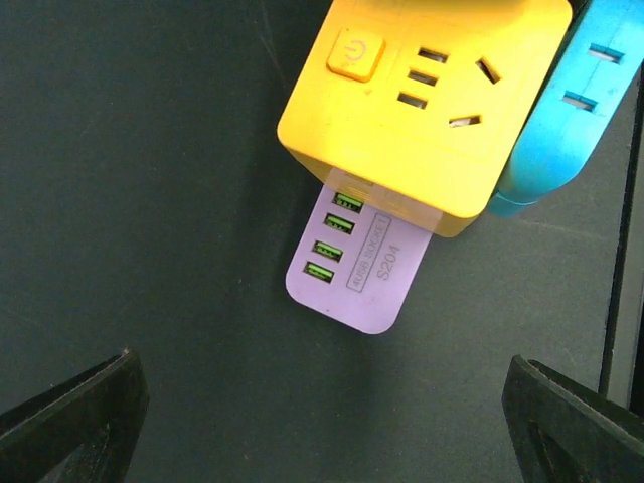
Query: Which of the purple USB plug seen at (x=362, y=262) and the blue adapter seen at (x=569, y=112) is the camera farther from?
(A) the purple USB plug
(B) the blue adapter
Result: (A)
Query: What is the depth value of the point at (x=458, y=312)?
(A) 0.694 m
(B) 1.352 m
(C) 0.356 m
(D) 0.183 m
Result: (D)
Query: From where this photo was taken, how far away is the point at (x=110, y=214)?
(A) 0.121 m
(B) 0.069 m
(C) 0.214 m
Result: (C)
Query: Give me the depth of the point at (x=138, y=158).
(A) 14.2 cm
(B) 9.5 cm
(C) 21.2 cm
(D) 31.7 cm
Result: (C)
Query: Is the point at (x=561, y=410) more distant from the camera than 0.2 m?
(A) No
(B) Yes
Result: (A)
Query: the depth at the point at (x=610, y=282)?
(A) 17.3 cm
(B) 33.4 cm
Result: (A)
